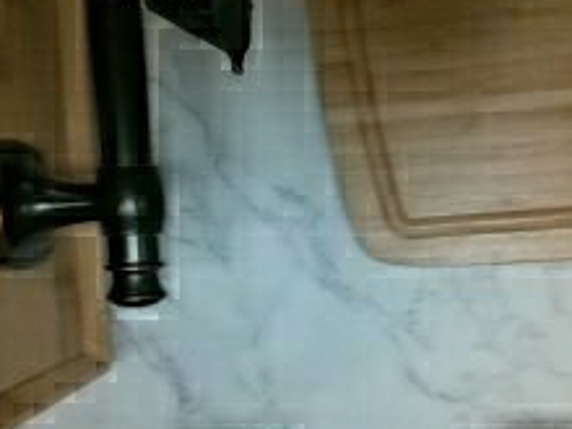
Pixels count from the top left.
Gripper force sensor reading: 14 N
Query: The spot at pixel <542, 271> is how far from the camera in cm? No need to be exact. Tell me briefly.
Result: Approximately 38 cm.
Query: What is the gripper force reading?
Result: 14 N
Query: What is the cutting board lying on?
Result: The cutting board is lying on a marble-patterned surface.
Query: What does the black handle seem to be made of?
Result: It seems to be made of dark metal.
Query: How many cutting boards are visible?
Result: One
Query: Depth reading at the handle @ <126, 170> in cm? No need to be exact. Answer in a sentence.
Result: The depth is 32 cm.
